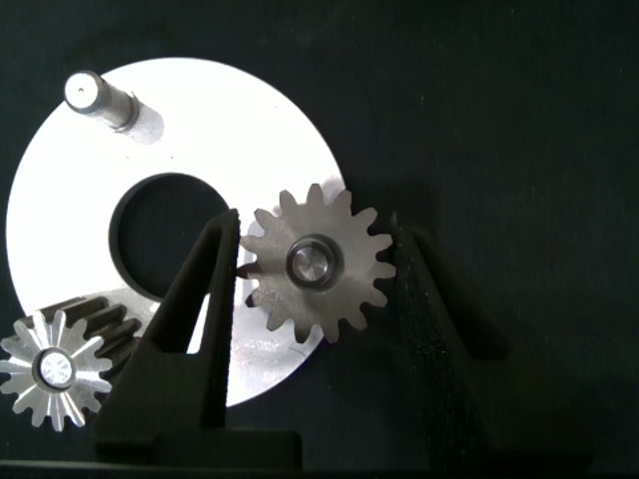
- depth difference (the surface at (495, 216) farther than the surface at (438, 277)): 3 inches
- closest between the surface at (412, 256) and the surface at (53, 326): The surface at (412, 256)
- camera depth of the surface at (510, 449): 3 inches
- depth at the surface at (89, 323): 5 inches
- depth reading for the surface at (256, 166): 6 inches
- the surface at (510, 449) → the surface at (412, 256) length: 2 inches
